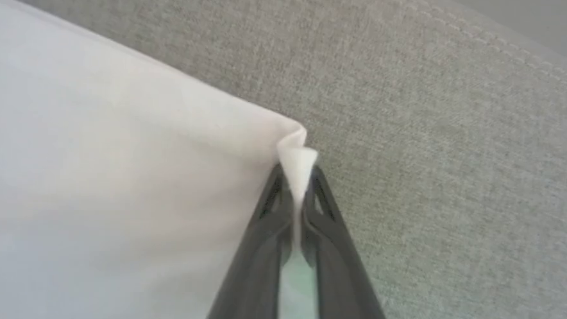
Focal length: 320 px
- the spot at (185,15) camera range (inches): 4.3
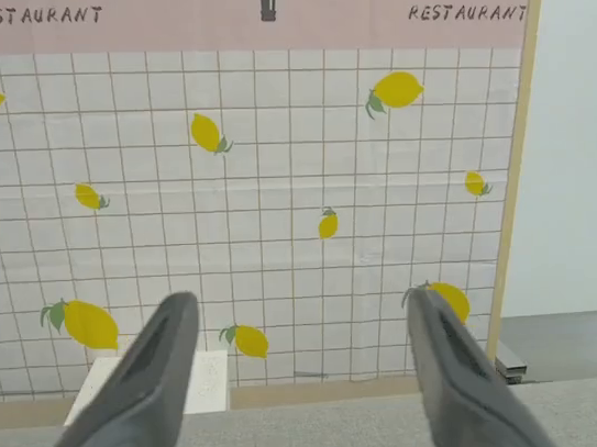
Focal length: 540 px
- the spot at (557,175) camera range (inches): 43.4
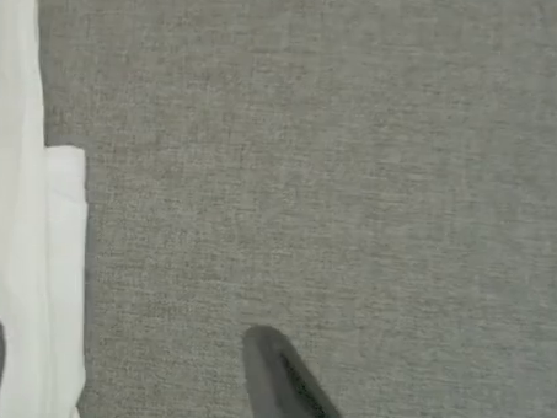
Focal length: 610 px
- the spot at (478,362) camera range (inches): 6.7
